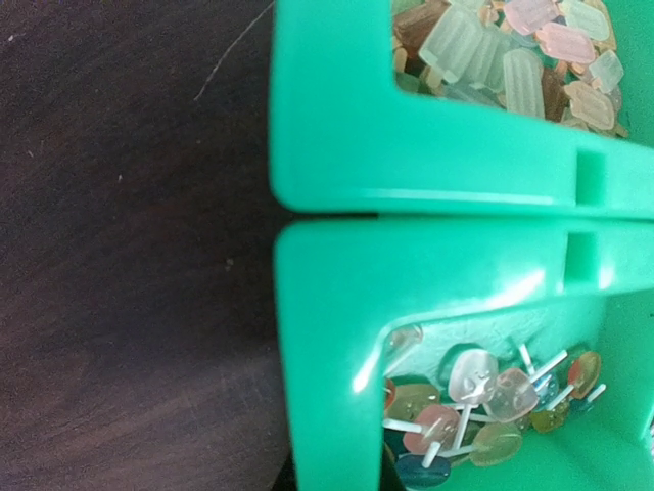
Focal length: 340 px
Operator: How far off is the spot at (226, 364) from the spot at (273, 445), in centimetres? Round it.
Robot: 4 cm.
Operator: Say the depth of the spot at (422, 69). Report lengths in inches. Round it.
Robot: 4 in.
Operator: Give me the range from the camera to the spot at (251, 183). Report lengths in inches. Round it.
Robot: 4 in.
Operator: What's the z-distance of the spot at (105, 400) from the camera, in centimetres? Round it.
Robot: 12 cm.
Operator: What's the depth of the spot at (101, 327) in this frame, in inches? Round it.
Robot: 4 in.
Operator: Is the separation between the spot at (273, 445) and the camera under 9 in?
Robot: Yes.
